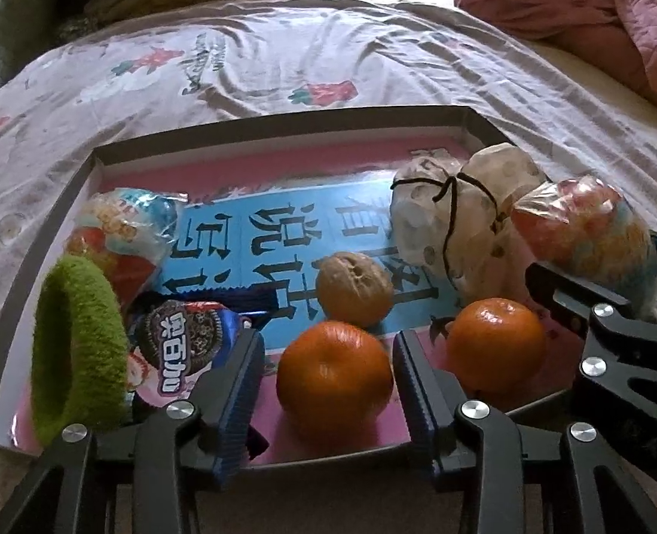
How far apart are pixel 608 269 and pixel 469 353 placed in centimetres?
6.4

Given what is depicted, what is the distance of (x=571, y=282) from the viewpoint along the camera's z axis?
0.382 ft

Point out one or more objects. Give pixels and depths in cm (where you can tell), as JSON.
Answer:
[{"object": "green fuzzy ring", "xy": [78, 348]}, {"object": "orange", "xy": [335, 375], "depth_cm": 11.4}]

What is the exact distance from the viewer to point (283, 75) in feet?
1.225

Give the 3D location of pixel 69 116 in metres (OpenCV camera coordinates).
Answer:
(-0.307, -0.171, 0.329)

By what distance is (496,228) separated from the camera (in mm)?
156

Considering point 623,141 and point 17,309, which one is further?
point 623,141

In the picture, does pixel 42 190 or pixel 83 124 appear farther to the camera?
pixel 83 124

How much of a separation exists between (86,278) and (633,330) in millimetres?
182

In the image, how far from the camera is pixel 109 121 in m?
0.310

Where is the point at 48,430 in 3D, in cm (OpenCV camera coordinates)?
(-10.6, 6.4, 10.0)

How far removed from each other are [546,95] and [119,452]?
0.501 meters

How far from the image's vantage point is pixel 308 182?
23.8cm

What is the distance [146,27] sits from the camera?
575 mm

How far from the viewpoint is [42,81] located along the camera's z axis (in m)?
0.437

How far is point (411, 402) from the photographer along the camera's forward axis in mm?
92

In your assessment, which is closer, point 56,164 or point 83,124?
point 56,164

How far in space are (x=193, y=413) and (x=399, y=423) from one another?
0.085 metres
